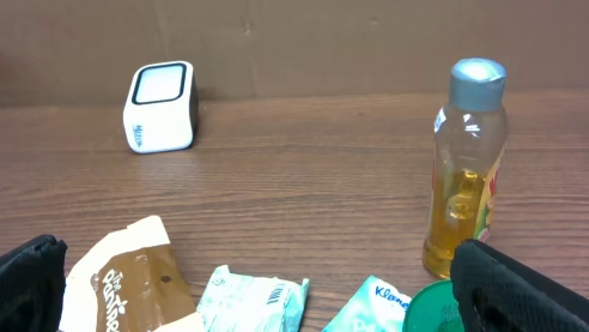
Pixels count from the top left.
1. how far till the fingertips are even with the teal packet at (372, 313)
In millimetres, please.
Around 100 mm to go.
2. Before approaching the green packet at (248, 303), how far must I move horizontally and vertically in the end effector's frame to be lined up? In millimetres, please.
Move the gripper 14 mm left and 162 mm down.
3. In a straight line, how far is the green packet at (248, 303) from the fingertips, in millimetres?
Distance is 202 mm.
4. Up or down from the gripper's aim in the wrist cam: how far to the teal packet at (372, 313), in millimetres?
Offset is 146 mm down.
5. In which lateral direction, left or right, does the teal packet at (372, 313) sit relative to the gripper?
Going by the photo, right.
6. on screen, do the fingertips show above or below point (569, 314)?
The fingertips appear above point (569, 314) in the camera image.
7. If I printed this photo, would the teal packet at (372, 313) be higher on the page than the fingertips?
No.
